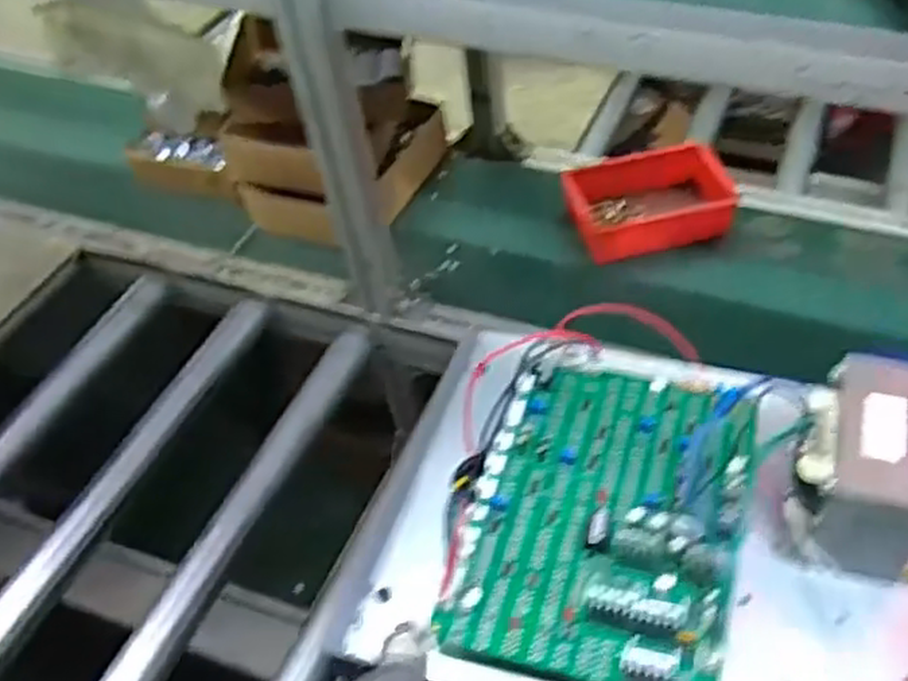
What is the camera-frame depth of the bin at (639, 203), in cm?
106.9
